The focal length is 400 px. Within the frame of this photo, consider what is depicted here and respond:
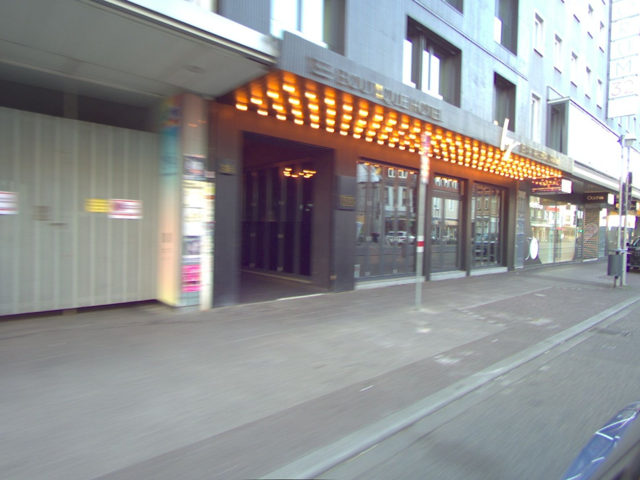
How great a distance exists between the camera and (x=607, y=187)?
63.5 feet

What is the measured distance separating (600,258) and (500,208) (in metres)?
13.2

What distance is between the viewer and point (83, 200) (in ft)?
19.2

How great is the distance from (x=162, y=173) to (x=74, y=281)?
2.19 meters

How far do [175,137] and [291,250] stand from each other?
176 inches

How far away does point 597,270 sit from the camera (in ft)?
53.5

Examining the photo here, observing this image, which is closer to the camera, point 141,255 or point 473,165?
point 141,255

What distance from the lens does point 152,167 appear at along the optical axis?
6598 millimetres

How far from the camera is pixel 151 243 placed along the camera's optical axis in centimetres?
664

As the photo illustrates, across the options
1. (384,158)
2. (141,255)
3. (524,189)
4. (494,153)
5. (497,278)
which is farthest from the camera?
(524,189)

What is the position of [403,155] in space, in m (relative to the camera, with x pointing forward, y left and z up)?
(10.32, -2.12, 2.07)

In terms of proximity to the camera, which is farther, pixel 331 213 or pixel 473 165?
pixel 473 165

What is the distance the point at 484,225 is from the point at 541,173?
3.34m

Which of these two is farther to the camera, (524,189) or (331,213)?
(524,189)

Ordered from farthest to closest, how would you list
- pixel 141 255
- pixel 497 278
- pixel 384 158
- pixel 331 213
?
pixel 497 278 > pixel 384 158 > pixel 331 213 > pixel 141 255

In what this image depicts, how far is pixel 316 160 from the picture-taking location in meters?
9.07

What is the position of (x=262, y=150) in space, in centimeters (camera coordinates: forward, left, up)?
(1064, 158, 234)

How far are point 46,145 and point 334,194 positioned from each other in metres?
5.34

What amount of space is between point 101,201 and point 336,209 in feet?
15.2

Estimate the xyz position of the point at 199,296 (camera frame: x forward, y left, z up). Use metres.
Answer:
(6.44, 2.00, -0.90)

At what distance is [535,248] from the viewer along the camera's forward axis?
1696 centimetres

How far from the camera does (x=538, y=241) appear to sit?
56.4 feet

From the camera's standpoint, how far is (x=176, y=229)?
253 inches
